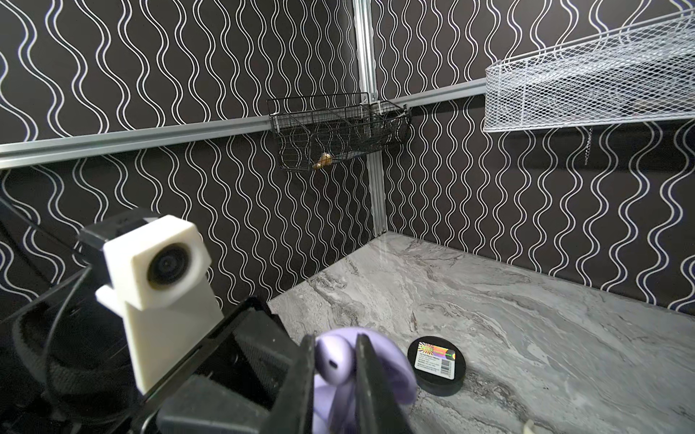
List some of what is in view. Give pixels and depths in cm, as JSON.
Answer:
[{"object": "lilac earbud", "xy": [333, 360], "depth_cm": 8.0}]

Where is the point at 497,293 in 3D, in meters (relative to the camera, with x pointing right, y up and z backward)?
(0.337, -0.159, -0.507)

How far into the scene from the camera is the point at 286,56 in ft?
1.96

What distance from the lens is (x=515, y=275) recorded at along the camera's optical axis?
55.0cm

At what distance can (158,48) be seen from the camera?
17.13 inches

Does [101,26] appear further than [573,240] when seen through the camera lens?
No

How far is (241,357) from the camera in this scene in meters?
0.14

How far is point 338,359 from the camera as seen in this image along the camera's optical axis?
80mm

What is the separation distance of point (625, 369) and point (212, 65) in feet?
2.73

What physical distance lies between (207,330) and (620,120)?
549 millimetres

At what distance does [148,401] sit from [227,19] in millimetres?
613

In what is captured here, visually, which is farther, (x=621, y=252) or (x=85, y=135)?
(x=621, y=252)

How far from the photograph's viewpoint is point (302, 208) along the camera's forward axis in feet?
2.28

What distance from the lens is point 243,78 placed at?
0.54 meters

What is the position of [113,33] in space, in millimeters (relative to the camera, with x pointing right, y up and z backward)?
(-366, 273, -395)

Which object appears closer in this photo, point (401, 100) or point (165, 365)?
point (165, 365)

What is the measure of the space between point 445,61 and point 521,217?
40.4 cm

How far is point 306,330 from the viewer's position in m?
0.49
